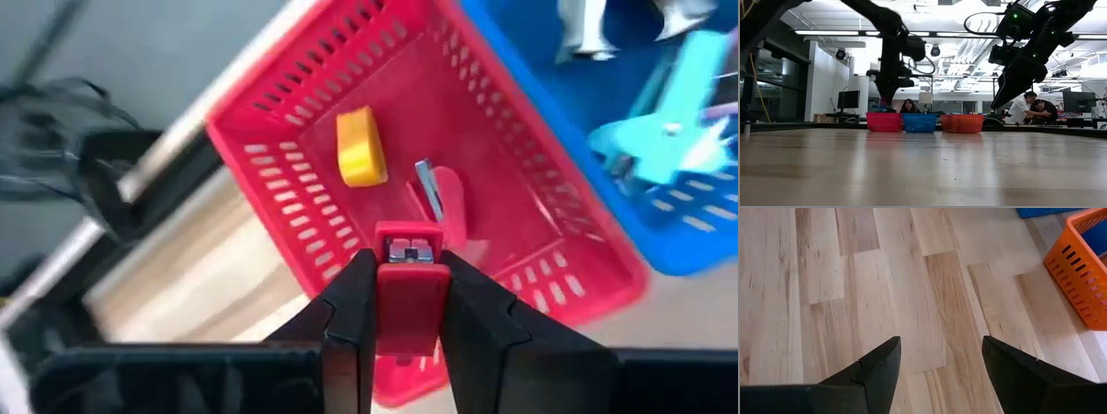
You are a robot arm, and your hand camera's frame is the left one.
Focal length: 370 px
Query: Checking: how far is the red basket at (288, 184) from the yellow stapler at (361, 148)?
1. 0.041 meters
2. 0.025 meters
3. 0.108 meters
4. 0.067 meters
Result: 1
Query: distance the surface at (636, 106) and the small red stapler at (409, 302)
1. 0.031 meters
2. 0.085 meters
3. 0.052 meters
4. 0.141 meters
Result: 4
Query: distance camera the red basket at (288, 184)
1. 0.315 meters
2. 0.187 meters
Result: 2
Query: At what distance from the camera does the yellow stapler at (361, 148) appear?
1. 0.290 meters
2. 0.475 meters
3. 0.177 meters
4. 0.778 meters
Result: 3
